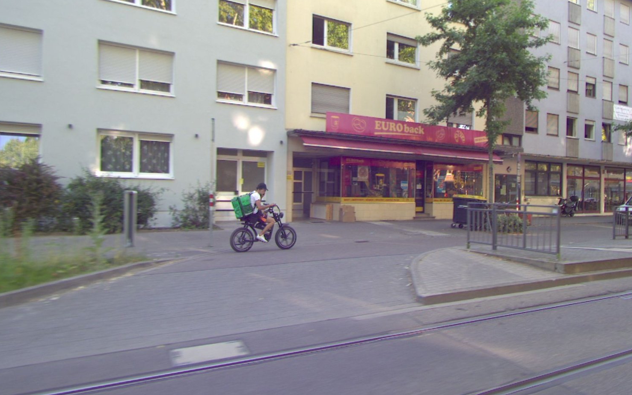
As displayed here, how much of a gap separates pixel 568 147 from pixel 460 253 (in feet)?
74.4

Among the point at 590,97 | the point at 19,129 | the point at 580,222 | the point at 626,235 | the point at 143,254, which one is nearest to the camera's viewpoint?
the point at 143,254

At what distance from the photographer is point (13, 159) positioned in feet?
44.9

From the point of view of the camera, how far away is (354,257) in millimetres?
8384

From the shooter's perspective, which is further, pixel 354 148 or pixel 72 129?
pixel 354 148

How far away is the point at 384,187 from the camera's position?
20.5 meters

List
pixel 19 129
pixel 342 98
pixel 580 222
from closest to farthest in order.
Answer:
pixel 19 129, pixel 342 98, pixel 580 222

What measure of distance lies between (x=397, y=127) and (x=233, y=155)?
292 inches

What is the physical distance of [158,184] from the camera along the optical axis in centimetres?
1501

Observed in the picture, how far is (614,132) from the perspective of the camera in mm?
28863

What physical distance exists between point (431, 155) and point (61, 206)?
15792mm

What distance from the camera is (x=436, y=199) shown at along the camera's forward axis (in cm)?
2123

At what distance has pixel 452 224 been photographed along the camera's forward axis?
56.1 ft

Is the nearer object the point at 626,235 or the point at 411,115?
the point at 626,235

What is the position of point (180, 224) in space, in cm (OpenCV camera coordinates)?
(-438, 86, 1393)

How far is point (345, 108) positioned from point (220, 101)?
5.63 metres

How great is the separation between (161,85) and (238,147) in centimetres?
357

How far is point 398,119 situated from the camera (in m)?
18.9

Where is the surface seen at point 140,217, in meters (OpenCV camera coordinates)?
(-5.48, 0.60, 13.48)

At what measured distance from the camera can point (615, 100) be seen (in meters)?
28.8

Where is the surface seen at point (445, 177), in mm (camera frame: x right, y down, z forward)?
(6933, -1025, 22156)

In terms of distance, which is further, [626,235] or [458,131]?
[458,131]

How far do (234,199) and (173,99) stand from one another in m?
7.09
